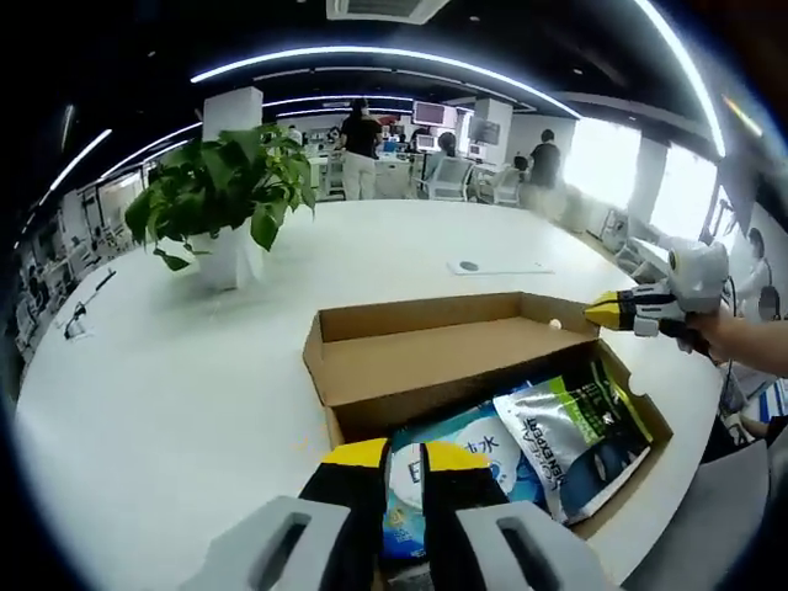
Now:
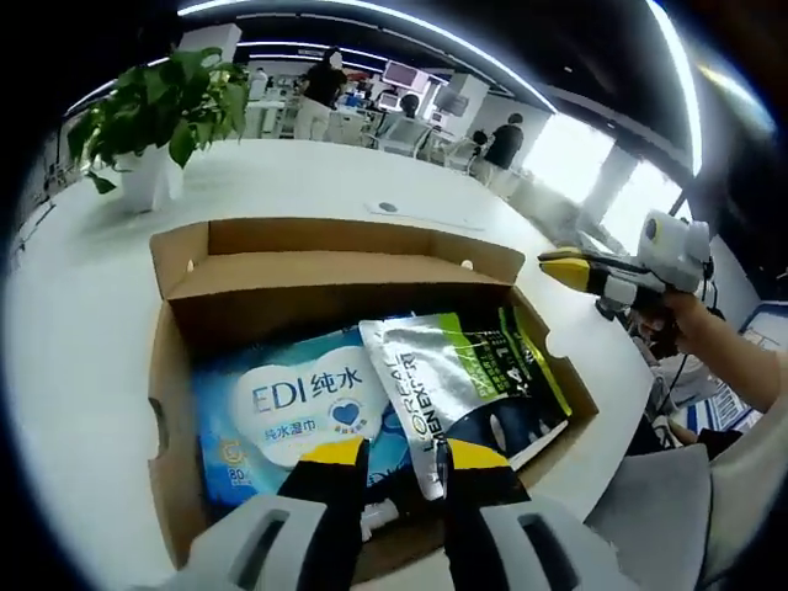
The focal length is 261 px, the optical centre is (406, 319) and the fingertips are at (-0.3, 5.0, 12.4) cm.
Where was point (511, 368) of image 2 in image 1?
[605, 413]
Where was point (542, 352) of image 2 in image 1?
[626, 393]
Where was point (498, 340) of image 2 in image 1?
[593, 391]
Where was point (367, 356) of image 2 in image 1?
[503, 425]
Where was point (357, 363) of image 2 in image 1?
[493, 431]
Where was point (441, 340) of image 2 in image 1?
[553, 402]
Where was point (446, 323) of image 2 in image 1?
[554, 386]
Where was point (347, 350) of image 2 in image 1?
[483, 421]
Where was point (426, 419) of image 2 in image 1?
[550, 467]
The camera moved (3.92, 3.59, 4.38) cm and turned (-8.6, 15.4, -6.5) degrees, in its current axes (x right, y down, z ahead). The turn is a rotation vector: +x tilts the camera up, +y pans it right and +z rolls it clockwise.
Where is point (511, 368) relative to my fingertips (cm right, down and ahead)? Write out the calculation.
In image 1: (605, 413)
Lens distortion: too large to triangulate
Depth by eye ≈ 18.9 cm
Right of the camera ≈ 8.2 cm
Down from the camera ≈ 3.8 cm
From the fingertips = (right, down, depth) − fingertips = (8.2, 3.8, 18.9) − (-0.3, 5.0, 12.4) = (8.5, -1.2, 6.5) cm
Between the fingers? no
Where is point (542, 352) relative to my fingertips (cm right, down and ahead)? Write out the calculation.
In image 1: (626, 393)
Lens distortion: too large to triangulate
Depth by eye ≈ 21.3 cm
Right of the camera ≈ 12.4 cm
Down from the camera ≈ 3.0 cm
From the fingertips = (right, down, depth) − fingertips = (12.4, 3.0, 21.3) − (-0.3, 5.0, 12.4) = (12.7, -2.0, 8.9) cm
Between the fingers? no
